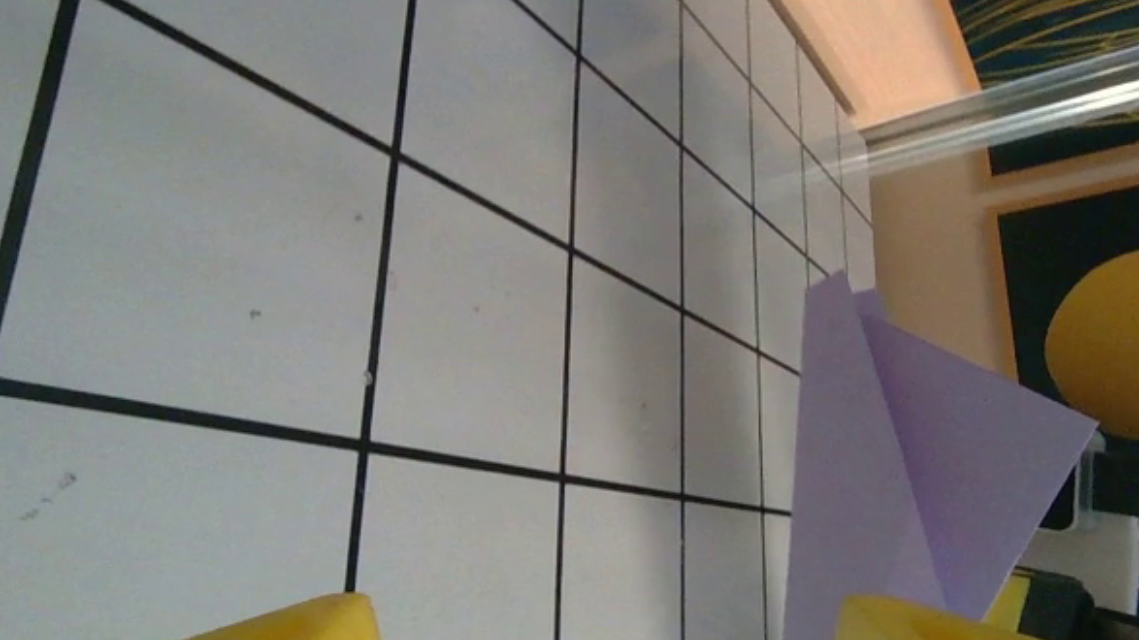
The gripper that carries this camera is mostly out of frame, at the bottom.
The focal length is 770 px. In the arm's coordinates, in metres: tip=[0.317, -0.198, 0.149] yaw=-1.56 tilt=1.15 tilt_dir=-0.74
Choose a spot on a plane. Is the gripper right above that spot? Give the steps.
Plane: at (907, 503)
Spot straight below the gripper: (83, 600)
Gap right in the picture: about 0.134 m
Gap up in the picture: about 0.023 m
Picture right, in the arm's axes = (cos(yaw), sin(yaw)) = (cos(-1.56), sin(-1.56)) = (0.011, -1.000)
Picture up, in the arm's axes = (-sin(yaw), cos(yaw)) = (1.000, 0.011)
Move = gap right * picture right + gap up * picture up = 0.134 * (0.011, -1.000) + 0.023 * (1.000, 0.011) = (0.024, -0.134) m
Goal = tip + move = (0.317, -0.198) + (0.024, -0.134) = (0.341, -0.332) m
Distance to move = sqrt(0.024^2 + (-0.134)^2) = 0.136 m
Lined up (within 0.02 m)? 0.136 >= 0.02, so no
